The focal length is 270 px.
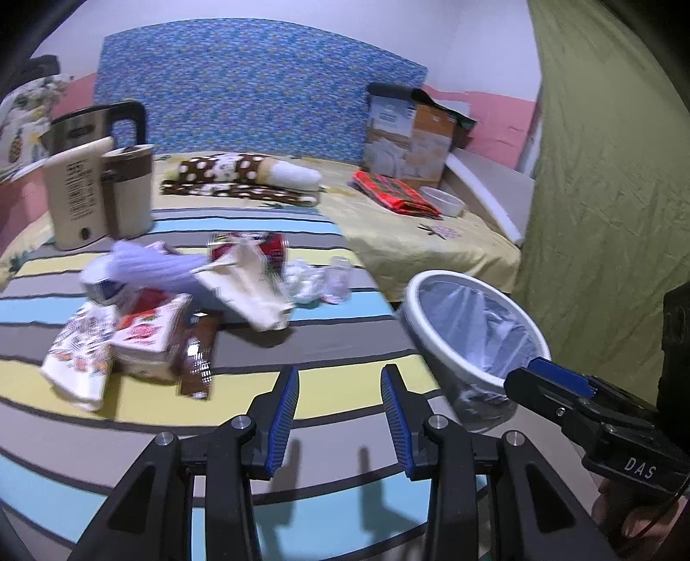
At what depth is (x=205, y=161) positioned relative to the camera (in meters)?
0.64

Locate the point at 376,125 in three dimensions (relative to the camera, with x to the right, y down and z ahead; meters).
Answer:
(0.190, -0.970, 1.219)

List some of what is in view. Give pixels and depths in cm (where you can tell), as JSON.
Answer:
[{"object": "beige kettle", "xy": [99, 194]}, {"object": "striped cloth", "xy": [268, 350], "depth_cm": 22.0}, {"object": "purple wrapper", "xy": [151, 263], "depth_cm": 17.0}, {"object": "crushed paper cup", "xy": [255, 289], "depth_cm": 22.7}, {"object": "red can", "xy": [272, 250], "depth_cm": 27.4}, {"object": "small clear plastic bottle", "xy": [339, 278]}]

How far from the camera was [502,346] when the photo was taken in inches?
15.81

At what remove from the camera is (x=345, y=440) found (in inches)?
6.70

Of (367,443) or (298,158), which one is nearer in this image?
(367,443)

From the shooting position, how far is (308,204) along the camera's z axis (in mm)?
745

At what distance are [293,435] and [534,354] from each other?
364mm

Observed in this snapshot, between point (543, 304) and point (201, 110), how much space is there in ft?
5.98

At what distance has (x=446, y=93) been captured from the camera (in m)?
1.21

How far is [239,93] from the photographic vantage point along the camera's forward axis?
0.97m

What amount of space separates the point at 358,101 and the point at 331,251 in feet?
4.48

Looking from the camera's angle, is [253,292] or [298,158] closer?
[253,292]

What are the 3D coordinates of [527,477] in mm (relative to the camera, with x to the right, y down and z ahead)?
(53, 50, 49)

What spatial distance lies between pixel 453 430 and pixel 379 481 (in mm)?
112

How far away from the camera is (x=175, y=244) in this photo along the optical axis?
31.5 cm

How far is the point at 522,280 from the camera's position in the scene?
3.024 feet

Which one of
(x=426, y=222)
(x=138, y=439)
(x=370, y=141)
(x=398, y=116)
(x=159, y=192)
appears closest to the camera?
(x=138, y=439)
